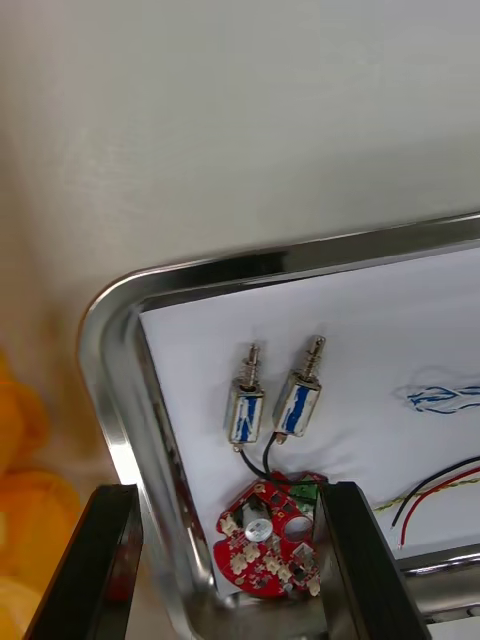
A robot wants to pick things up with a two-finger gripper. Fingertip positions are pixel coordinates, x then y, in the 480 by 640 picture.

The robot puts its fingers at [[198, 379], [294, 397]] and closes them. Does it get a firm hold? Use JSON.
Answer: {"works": false, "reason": "blocked"}

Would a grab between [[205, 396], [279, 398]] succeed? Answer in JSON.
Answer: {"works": true}

